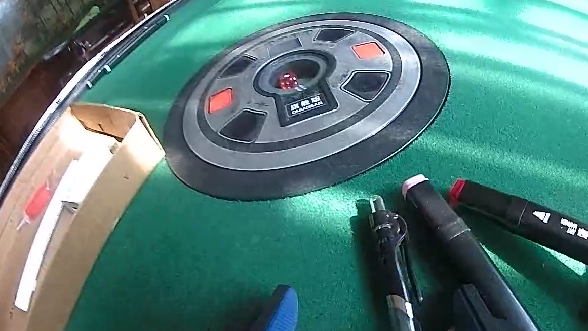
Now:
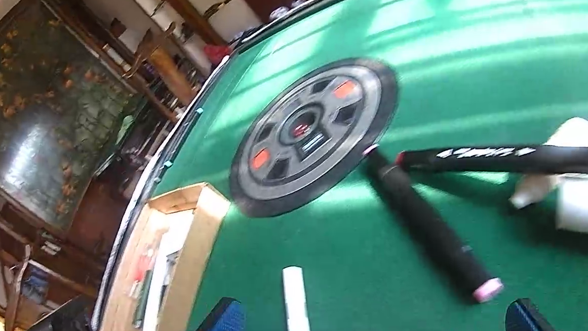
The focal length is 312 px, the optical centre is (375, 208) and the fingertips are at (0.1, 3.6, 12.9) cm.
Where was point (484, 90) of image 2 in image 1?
[553, 132]
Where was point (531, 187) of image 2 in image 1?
out of view
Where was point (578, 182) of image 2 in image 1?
out of view
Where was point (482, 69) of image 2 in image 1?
[552, 103]
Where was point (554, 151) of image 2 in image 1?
out of view
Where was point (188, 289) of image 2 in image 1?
[79, 263]
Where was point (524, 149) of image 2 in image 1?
out of view
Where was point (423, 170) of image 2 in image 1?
[492, 221]
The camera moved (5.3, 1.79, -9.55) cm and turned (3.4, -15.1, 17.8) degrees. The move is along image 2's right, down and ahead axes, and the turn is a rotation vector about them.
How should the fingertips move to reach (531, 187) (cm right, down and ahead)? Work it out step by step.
Match in image 1: out of view, so can't triangulate
Estimated depth ≈ 16.2 cm
Right of the camera ≈ 8.9 cm
Down from the camera ≈ -1.2 cm
Offset = (right, down, depth) − fingertips = (8.9, -1.2, 16.2) − (0.1, 3.6, 12.9) = (8.8, -4.8, 3.3) cm
Is that point where the fingertips would close? no
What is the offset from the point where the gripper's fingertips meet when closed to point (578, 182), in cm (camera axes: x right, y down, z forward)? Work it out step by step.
Match in image 1: out of view, so can't triangulate
Estimated depth ≈ 13.4 cm
Right of the camera ≈ 10.3 cm
Down from the camera ≈ -1.3 cm
Offset = (right, down, depth) − fingertips = (10.3, -1.3, 13.4) − (0.1, 3.6, 12.9) = (10.2, -4.9, 0.5) cm
Is that point where the fingertips would close? no
